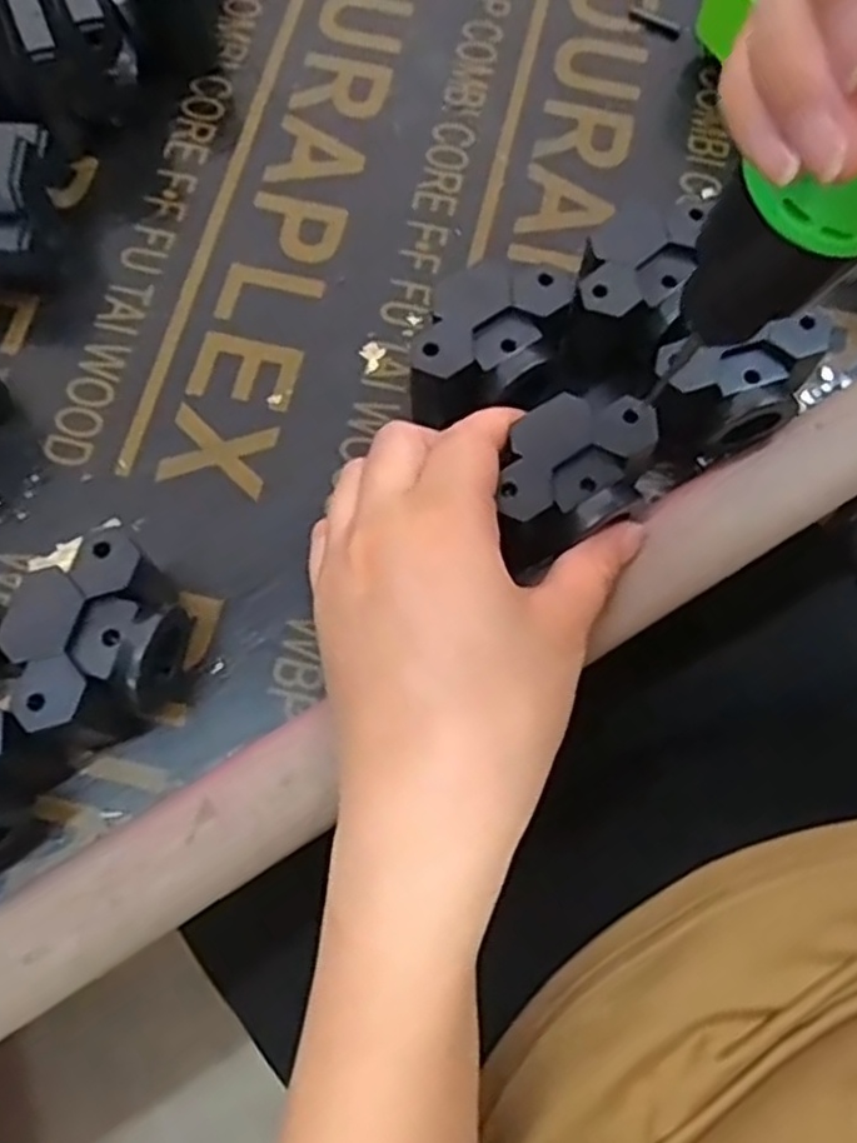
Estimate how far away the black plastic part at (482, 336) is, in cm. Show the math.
Endpoints: (411, 345), (556, 345)
Real span ≈ 4.8 cm
Apparent span = 556 − 411 = 145 px
Focal length ≈ 880 px
Depth = focal length × real span / apparent span = 880 × 4.8 / 145 = 29.1 cm
